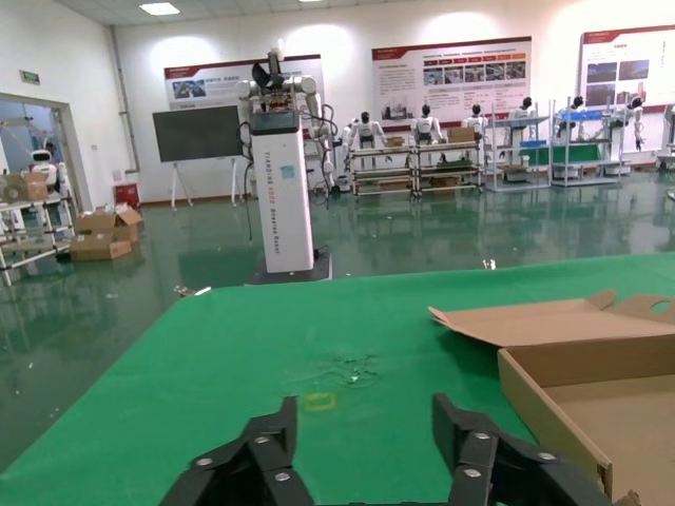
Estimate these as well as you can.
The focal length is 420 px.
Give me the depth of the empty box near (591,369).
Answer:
That's 49 cm.
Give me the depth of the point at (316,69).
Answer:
That's 643 cm.
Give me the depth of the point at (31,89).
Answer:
That's 519 cm.
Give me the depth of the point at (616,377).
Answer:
That's 50 cm.
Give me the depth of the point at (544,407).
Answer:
That's 38 cm.
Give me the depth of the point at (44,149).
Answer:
That's 526 cm.
